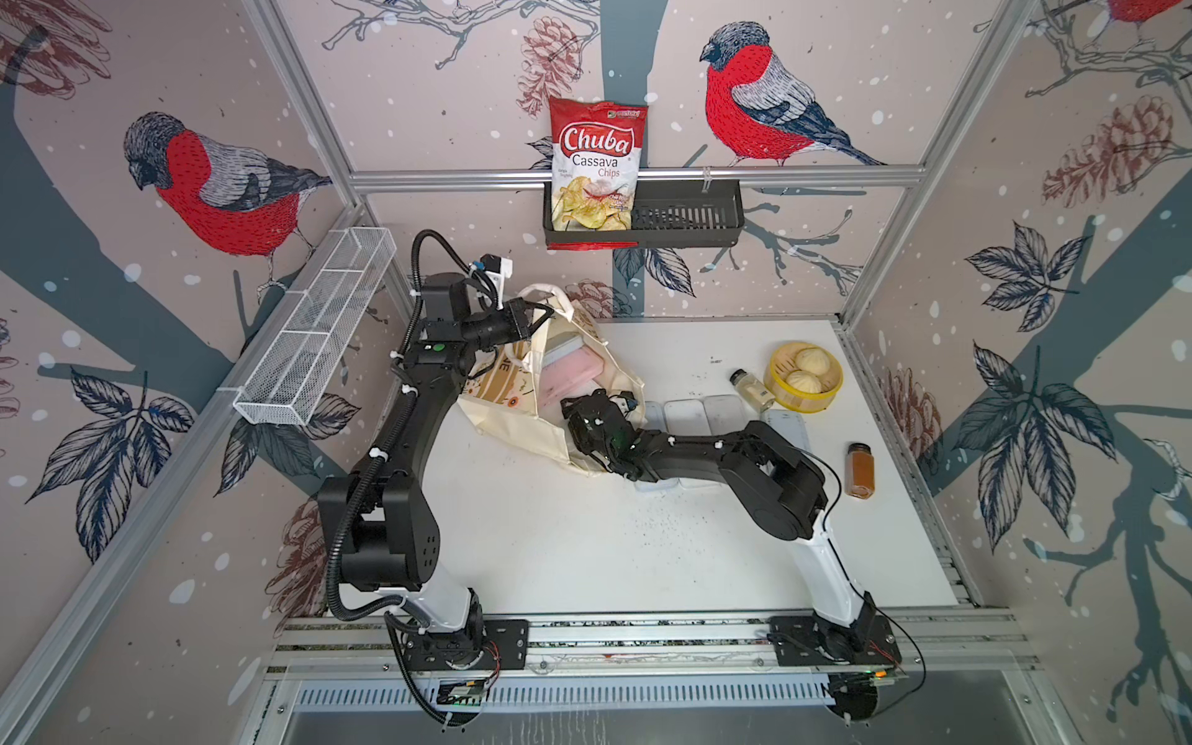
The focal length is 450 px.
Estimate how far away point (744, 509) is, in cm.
57.2
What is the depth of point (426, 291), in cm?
62.8
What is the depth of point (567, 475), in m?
0.913
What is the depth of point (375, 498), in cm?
47.5
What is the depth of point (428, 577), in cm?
48.3
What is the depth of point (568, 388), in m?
0.970
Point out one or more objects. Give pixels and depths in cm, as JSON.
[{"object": "white pencil case in bag", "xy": [580, 559], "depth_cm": 81.2}, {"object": "glass spice jar black lid", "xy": [750, 389], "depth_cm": 104.1}, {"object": "white wire mesh shelf", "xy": [346, 285], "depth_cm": 87.4}]
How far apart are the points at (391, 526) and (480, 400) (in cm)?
46.5
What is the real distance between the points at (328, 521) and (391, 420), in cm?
11.9
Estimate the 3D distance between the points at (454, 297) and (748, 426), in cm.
44.7
